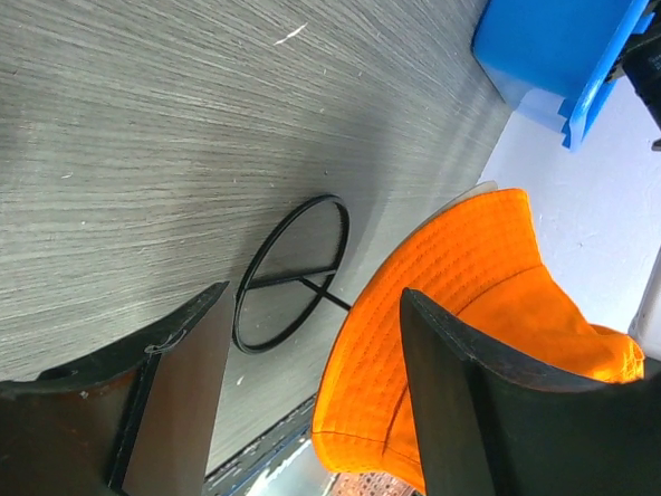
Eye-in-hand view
How far off is the surface at (141, 67) from whoever took this picture? [m]
Answer:
0.158
How far off is the surface at (361, 314) from whoever took this picture? [m]
Answer:
0.252
How far off is the surface at (351, 396) from whoever took this picture? [m]
Answer:
0.259
How far off is the surface at (327, 64) from whoever took this picture? [m]
Answer:
0.254
How far off is the surface at (285, 473) from whoever took this picture? [m]
Answer:
0.642
How far off is the surface at (12, 148) from whoever took this picture? [m]
Answer:
0.135
